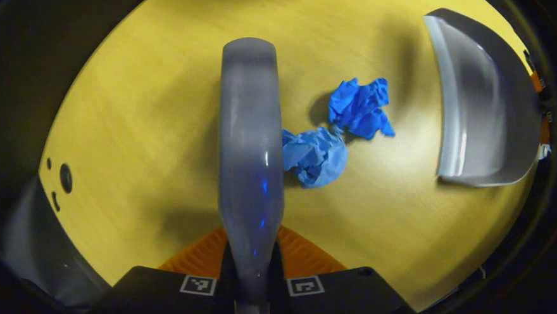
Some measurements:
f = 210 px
foreground pick, the surface at (301,276) vs the surface at (349,64) = The surface at (301,276)
depth at the surface at (110,239) = 0.167 m
the surface at (259,33) z distance from camera = 0.150 m
the surface at (252,16) camera range = 0.150 m
